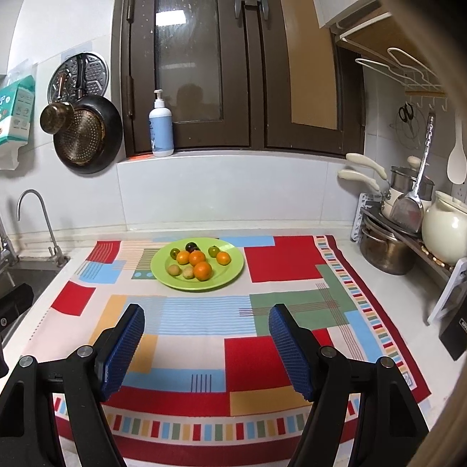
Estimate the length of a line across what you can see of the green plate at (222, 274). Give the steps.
True size ≈ 21.8 cm
Edges: (151, 264), (243, 264)
Size in pixels = 243 - 151 = 92 px
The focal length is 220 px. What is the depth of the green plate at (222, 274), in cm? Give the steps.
Depth = focal length × true size / size in pixels = 220 × 21.8 / 92 = 52.1 cm
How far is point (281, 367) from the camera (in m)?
0.285
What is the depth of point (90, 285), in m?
0.472
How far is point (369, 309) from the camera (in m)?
0.361
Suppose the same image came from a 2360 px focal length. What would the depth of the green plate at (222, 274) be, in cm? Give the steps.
Depth = focal length × true size / size in pixels = 2360 × 21.8 / 92 = 559.2 cm
